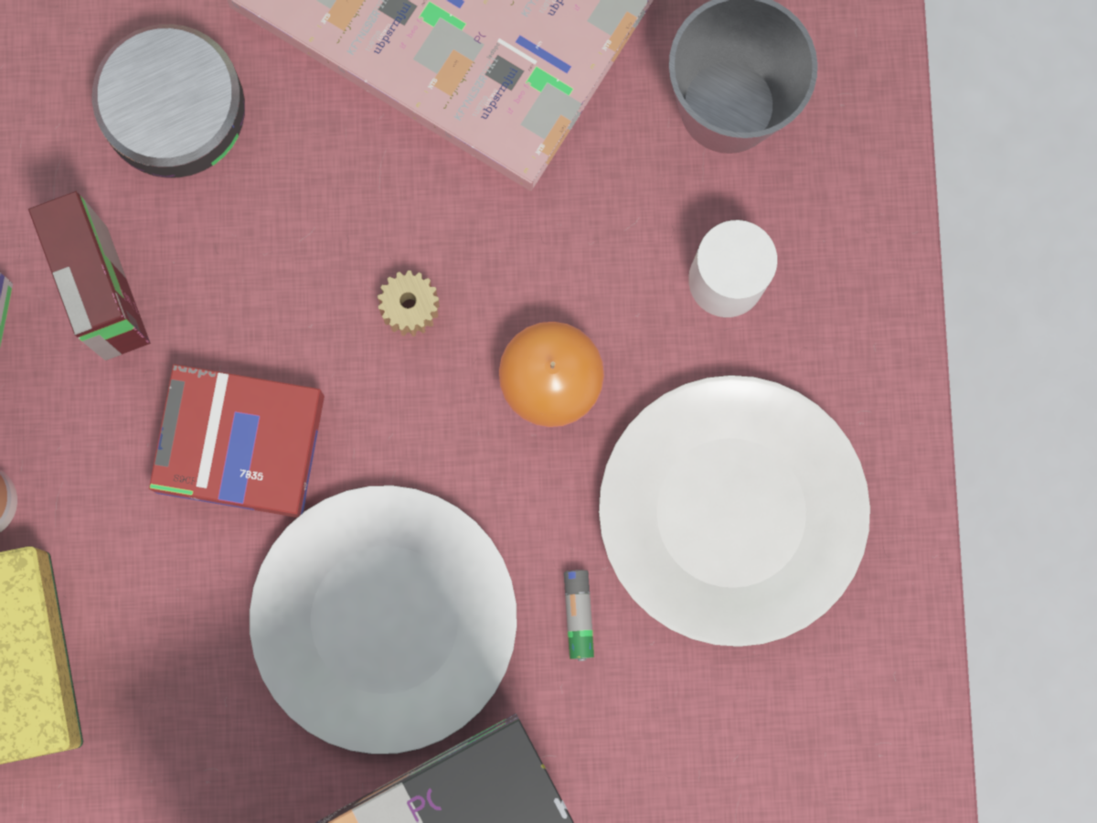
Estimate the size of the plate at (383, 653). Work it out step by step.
True size ≈ 15.0 cm
Edges: (383, 486), (383, 753)
Size in the image = 753 − 486 = 267 px
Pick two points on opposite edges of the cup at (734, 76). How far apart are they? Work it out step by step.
True size ≈ 8.2 cm
Edges: (670, 76), (816, 76)
Size in the image = 816 − 670 = 146 px
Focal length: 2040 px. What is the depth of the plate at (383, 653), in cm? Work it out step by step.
Depth = focal length × true size ÷ size in the image = 2040 × 15.0 ÷ 267 = 114.6 cm
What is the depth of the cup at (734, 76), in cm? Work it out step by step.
Depth = focal length × true size ÷ size in the image = 2040 × 8.2 ÷ 146 = 114.6 cm
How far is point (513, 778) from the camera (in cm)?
89.1
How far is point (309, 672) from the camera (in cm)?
115.8
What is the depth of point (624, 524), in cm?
116.7
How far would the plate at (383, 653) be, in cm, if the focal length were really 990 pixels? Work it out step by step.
Depth = focal length × true size ÷ size in the image = 990 × 15.0 ÷ 267 = 55.6 cm
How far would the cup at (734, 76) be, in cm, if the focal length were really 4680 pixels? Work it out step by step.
Depth = focal length × true size ÷ size in the image = 4680 × 8.2 ÷ 146 = 262.8 cm
